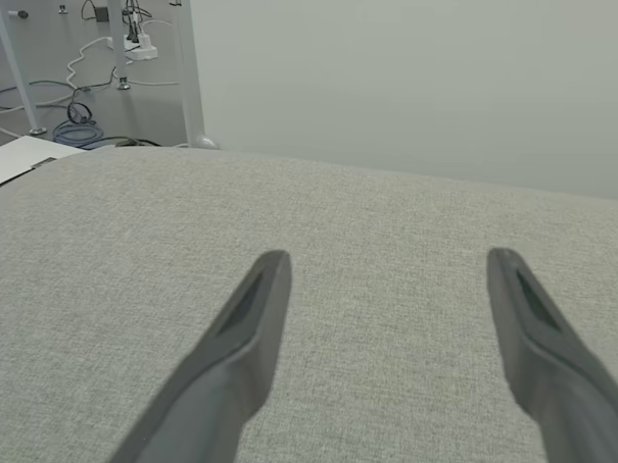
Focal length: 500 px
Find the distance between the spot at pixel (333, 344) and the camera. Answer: I'd estimate 256mm.
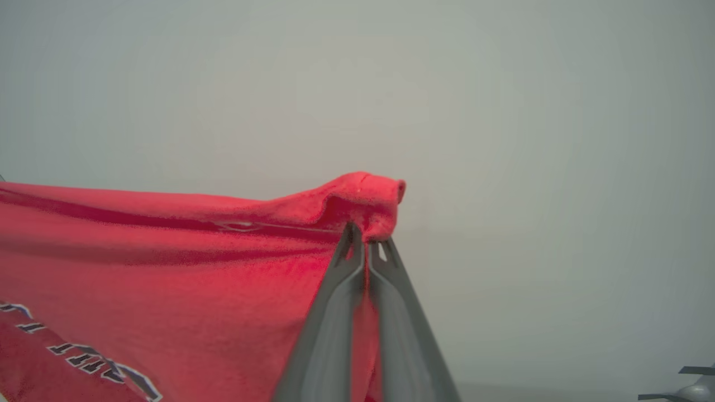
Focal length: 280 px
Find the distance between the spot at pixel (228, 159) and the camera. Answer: I'd estimate 412mm.
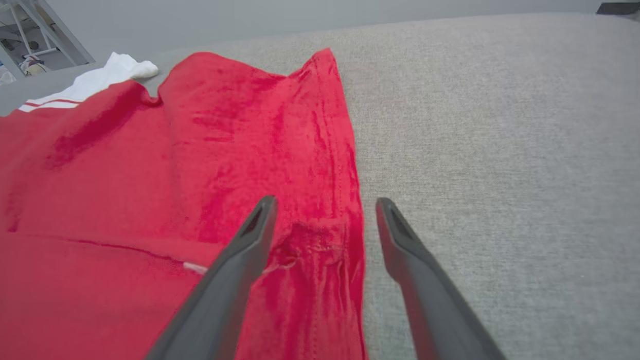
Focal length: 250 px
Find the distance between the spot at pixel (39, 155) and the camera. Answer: I'd estimate 188mm.
